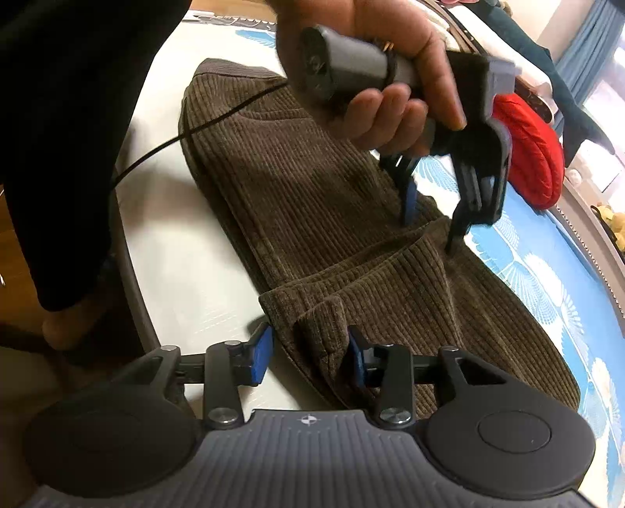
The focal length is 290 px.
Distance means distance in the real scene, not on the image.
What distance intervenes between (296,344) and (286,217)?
0.130 m

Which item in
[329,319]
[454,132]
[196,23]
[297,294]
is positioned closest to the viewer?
[329,319]

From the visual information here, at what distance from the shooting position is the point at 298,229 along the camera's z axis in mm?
248

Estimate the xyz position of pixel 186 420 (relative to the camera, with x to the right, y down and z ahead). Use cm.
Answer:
(-2.7, 3.4, 5.3)

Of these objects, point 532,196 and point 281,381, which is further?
point 532,196

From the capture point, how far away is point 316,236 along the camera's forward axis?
0.251 m

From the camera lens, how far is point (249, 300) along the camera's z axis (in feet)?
0.672

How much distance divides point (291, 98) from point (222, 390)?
374 mm

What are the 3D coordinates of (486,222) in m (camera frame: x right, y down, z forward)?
(0.142, -0.032, 0.205)

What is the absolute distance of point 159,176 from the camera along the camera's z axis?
24.3 cm

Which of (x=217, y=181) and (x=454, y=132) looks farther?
(x=217, y=181)

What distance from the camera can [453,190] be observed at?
0.483 metres

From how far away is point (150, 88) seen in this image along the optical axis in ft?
1.073

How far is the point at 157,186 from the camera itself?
236 millimetres

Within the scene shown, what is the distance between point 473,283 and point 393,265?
10.9 cm

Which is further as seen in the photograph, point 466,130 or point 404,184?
point 404,184

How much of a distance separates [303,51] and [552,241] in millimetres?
867

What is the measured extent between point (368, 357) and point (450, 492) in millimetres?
65

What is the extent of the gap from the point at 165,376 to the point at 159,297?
127mm

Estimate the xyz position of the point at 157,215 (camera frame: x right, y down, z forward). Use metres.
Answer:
(-0.128, -0.038, 0.218)

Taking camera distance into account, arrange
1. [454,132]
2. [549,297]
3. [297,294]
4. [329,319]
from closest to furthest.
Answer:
[329,319], [297,294], [454,132], [549,297]

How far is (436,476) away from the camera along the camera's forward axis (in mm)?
38

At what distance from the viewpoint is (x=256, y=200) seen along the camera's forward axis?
24.3 centimetres
